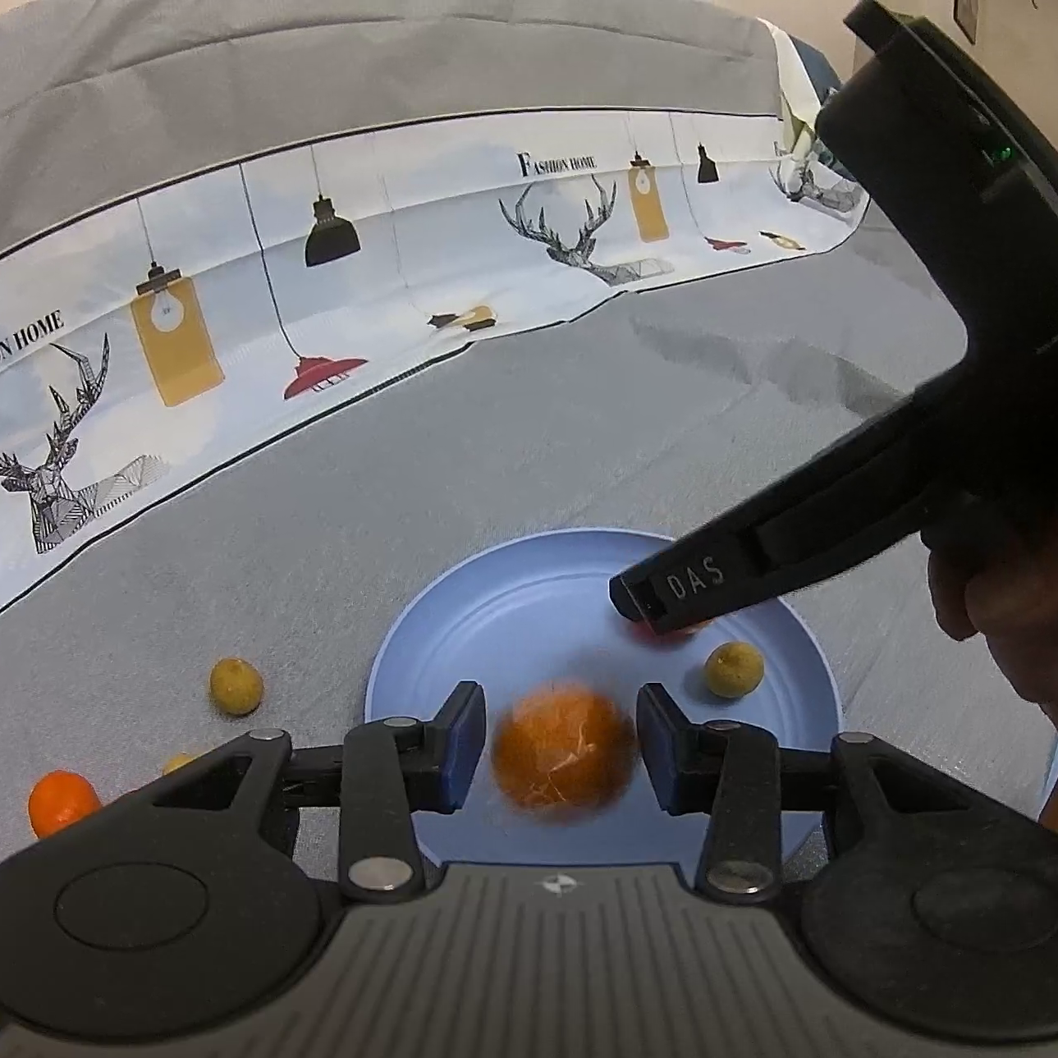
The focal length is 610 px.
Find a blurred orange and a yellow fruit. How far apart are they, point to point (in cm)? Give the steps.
Blurred orange: at (565, 754), depth ≈ 13.2 cm
Yellow fruit: at (733, 670), depth ≈ 26.1 cm
Gap across the image ≈ 7.5 cm
Depth gap = 26.1 − 13.2 = 12.9 cm
Distance = √(gap across the image² + depth gap²) = √(7.5² + 12.9²) = 14.9 cm
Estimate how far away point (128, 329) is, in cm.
39.9
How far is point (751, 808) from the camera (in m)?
0.075
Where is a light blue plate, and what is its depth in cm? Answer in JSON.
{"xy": [433, 607], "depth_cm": 28.5}
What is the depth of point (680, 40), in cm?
69.4
